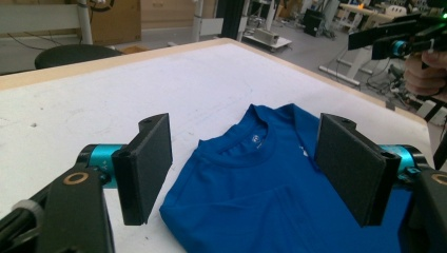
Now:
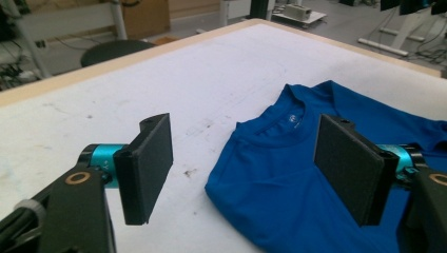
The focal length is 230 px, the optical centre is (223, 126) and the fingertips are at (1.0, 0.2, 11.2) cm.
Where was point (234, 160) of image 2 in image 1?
[194, 179]
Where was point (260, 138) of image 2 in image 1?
[223, 157]
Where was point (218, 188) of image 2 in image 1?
[175, 210]
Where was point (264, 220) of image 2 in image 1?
[220, 245]
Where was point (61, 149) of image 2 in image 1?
out of view
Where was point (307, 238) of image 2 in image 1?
out of view
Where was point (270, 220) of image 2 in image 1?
[226, 245]
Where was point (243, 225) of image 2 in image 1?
[197, 250]
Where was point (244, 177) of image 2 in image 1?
[202, 198]
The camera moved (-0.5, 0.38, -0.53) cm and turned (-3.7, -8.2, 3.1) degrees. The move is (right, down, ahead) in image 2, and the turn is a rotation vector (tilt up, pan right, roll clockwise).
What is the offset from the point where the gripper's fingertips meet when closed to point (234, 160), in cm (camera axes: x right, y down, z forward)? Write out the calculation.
Same point in image 1: (194, 179)
Lens distortion: small
Without the rotation = (194, 179) rotated by (3.7, 8.2, -3.1) degrees = (230, 164)
Shift in x = 230 - 234 = -4 px, too small to triangulate
Depth by eye: about 24.4 cm
Right of the camera = (x - centre x) * depth / focal length = (234 - 223) * 24.4 / 230 = 1.2 cm
Down from the camera = (y - centre y) * depth / focal length = (160 - 126) * 24.4 / 230 = 3.6 cm
From the fingertips = (right, down, depth) - fingertips = (1.2, 3.6, 24.4) - (1.0, 0.2, 11.2) = (0.2, 3.4, 13.2) cm
Between the fingers? no
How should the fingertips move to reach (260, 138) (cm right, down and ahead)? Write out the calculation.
Same point in image 1: (223, 157)
Lens distortion: small
Without the rotation = (223, 157) rotated by (3.7, 8.2, -3.1) degrees = (257, 141)
Shift in x = 257 - 260 = -3 px, too small to triangulate
Depth by eye: about 26.5 cm
Right of the camera = (x - centre x) * depth / focal length = (260 - 223) * 26.5 / 230 = 4.3 cm
Down from the camera = (y - centre y) * depth / focal length = (138 - 126) * 26.5 / 230 = 1.4 cm
From the fingertips = (right, down, depth) - fingertips = (4.3, 1.4, 26.5) - (1.0, 0.2, 11.2) = (3.3, 1.2, 15.3) cm
Between the fingers? no
